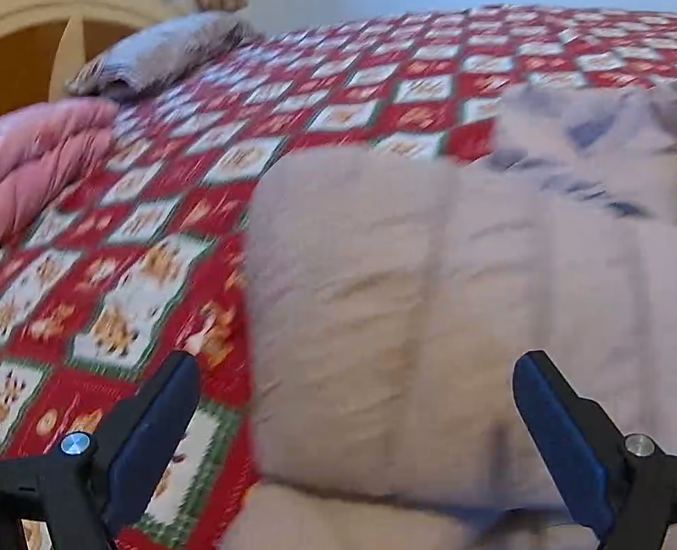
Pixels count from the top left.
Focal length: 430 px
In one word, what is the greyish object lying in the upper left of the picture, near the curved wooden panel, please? Pillow
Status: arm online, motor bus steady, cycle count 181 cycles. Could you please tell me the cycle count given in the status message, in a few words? 181 cycles
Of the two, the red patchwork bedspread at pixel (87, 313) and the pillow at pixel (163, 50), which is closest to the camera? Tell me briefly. The red patchwork bedspread, it seems.
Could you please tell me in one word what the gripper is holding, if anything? Nothing
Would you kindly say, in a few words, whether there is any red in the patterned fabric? Yes, there is.
